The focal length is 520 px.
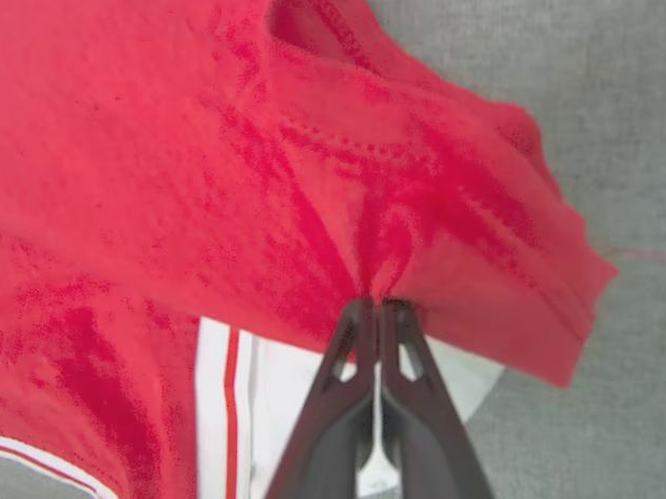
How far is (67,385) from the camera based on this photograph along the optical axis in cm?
18.7

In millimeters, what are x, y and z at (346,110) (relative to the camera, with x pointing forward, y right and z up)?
(138, 4, 36)

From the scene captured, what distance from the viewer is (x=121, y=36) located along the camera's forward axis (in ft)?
0.523

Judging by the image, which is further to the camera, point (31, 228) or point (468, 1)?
point (31, 228)

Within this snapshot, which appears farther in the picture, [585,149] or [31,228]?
[31,228]

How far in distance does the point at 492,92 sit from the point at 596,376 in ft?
0.285

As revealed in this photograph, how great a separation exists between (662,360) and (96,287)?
0.181 meters

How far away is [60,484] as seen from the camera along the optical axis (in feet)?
0.724

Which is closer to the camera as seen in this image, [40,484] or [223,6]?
[223,6]

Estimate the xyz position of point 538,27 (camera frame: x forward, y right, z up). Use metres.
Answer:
(0.134, 0.054, 0.058)

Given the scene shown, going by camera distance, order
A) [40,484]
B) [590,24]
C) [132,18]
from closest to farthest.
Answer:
[590,24] → [132,18] → [40,484]

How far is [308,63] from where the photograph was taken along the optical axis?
0.459 feet

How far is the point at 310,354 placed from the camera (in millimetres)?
157

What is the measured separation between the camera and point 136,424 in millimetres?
181

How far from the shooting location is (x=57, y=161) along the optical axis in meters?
0.174

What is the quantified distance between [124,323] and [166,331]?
1.6 centimetres

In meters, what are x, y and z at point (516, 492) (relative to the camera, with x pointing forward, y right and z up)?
(0.157, 0.059, -0.078)

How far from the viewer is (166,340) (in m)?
0.175

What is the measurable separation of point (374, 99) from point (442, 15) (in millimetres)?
31

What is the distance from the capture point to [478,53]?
13.9 cm

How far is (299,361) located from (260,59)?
0.088 meters

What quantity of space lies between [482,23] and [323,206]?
64mm

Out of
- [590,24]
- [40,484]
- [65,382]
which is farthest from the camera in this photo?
[40,484]
